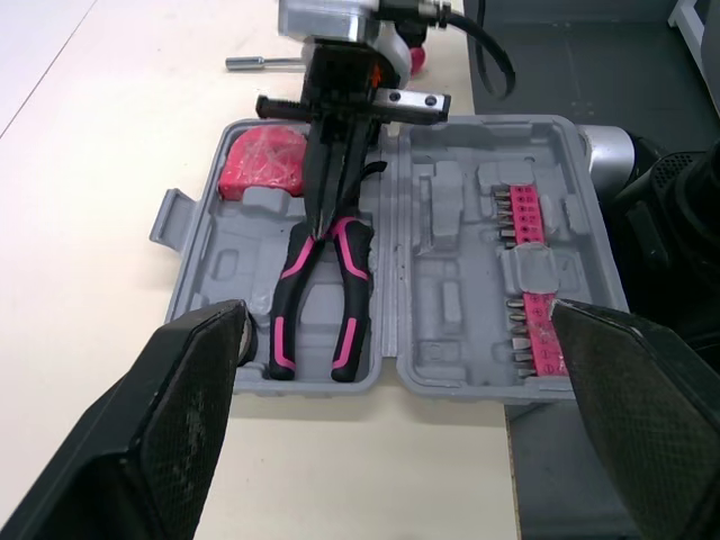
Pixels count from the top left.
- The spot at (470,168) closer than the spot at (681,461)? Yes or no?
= no
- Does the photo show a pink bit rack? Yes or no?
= yes
